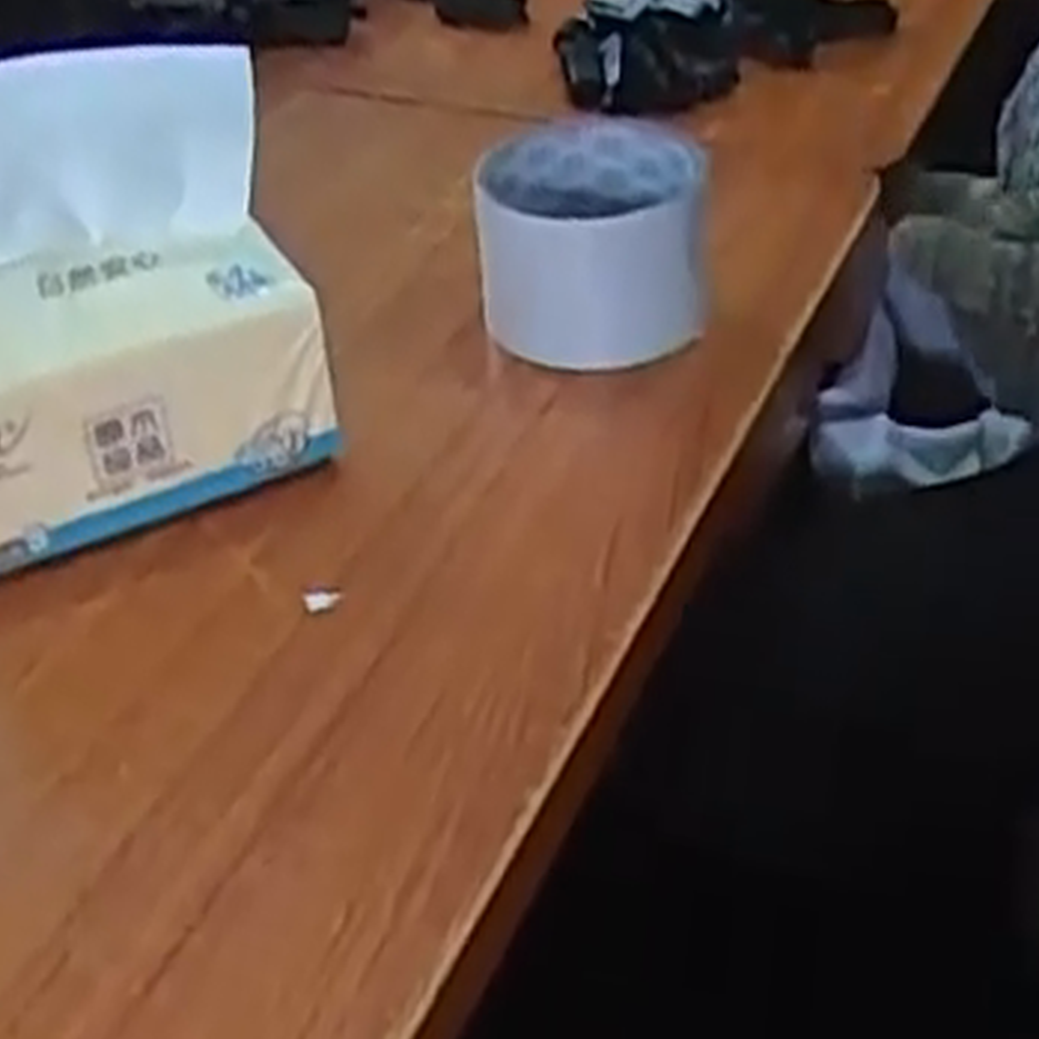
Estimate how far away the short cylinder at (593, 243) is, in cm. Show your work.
Opposite edges: (593, 116), (591, 371)
Real span ≈ 9.6 cm
Span in the image = √((593 − 591)² + (371 − 116)²) = 255 px
Focal length ≈ 1680 px
Depth = focal length × real span / span in the image = 1680 × 9.6 / 255 = 63.2 cm
